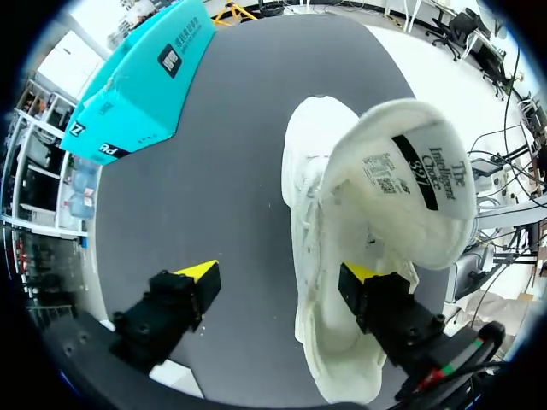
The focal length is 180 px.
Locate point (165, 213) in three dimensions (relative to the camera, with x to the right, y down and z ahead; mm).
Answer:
(-165, 18, 229)

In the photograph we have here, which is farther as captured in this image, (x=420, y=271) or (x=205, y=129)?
(x=205, y=129)

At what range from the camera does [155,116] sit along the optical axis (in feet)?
0.654

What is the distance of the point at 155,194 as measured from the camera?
238mm

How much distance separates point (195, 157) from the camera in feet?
0.771

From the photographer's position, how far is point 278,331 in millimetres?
177

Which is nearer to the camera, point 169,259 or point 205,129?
point 169,259

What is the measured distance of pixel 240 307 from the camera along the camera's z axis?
19.0 centimetres

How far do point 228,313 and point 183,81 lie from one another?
388 mm

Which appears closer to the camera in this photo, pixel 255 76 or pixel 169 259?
pixel 169 259

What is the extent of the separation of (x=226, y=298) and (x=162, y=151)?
248 mm

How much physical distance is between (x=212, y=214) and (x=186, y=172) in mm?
77

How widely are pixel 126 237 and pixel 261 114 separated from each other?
31.3 centimetres

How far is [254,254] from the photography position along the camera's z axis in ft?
0.652

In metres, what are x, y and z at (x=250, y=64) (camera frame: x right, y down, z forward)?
(-0.048, -0.247, 0.255)

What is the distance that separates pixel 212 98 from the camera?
0.252 metres

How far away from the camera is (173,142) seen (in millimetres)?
249
